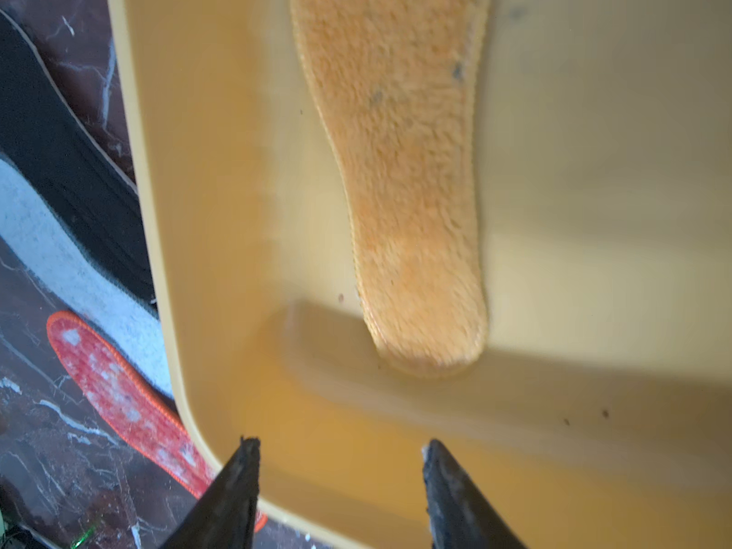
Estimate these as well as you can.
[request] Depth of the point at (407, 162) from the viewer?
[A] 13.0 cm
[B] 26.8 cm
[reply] [A]
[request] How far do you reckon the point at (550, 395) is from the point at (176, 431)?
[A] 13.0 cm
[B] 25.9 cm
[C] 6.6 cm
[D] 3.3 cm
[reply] [B]
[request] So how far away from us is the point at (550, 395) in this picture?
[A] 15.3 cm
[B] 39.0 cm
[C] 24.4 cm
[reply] [A]
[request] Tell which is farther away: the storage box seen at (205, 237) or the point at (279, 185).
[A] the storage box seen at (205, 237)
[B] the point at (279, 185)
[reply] [B]
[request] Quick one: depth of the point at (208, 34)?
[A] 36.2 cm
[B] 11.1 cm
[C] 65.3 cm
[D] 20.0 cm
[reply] [B]
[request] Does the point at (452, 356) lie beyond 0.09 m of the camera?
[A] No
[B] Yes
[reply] [B]
